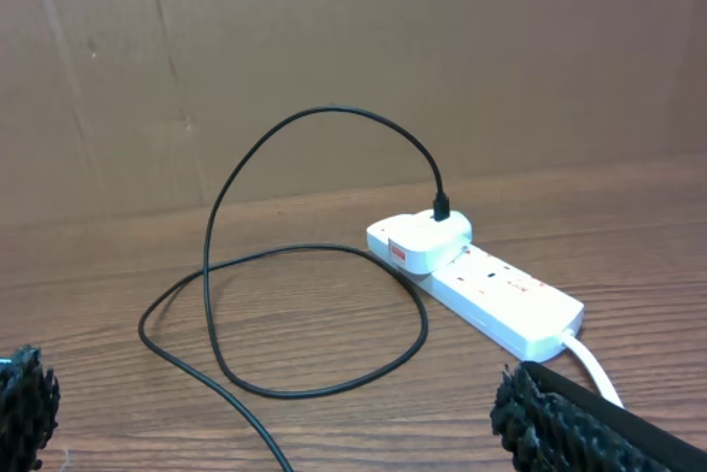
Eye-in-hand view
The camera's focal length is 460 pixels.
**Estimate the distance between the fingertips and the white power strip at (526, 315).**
It's 0.287 m.

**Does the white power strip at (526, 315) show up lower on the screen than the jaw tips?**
No.

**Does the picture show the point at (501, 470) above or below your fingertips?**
The point at (501, 470) appears below the fingertips in the picture.

